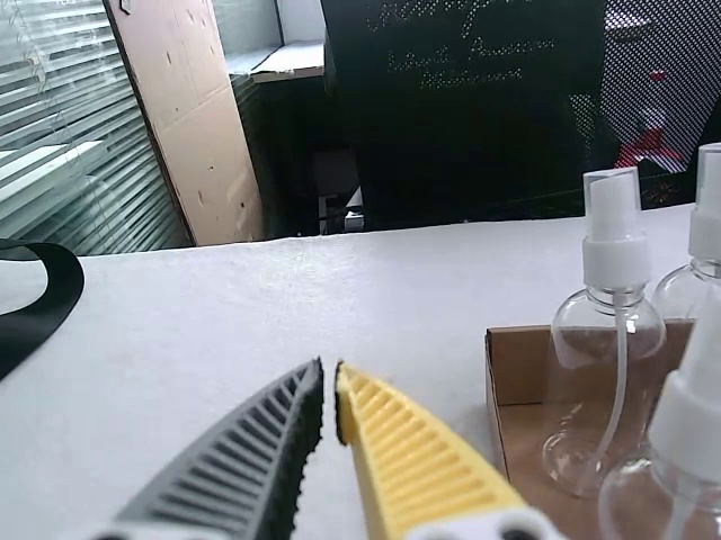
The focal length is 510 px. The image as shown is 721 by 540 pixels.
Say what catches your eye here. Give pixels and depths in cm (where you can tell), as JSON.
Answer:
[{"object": "box", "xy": [518, 360], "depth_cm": 27.9}, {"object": "brown board", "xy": [193, 125]}, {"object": "capped bottle", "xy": [614, 326], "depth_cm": 18.5}]

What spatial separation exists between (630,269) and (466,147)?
18.17 inches

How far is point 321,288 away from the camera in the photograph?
436mm

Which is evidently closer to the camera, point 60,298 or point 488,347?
point 488,347

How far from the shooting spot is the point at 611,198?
173 millimetres

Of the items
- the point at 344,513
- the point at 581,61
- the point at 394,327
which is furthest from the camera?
the point at 581,61

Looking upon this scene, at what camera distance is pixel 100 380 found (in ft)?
1.202

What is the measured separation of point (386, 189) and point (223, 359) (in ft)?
1.189

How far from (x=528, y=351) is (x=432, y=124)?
0.388 m

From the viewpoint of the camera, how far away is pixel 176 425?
0.323 m

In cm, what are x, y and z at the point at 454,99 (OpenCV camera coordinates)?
(11.7, -18.9, 58.0)

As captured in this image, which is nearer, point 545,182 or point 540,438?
point 540,438

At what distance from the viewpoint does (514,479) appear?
258 millimetres

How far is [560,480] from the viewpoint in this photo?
24.4 centimetres

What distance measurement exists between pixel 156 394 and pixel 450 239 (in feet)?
0.942

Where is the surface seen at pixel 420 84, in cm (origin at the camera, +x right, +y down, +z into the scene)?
(7.8, -20.3, 57.4)

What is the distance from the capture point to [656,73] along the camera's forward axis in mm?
585

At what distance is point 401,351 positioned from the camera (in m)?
0.361
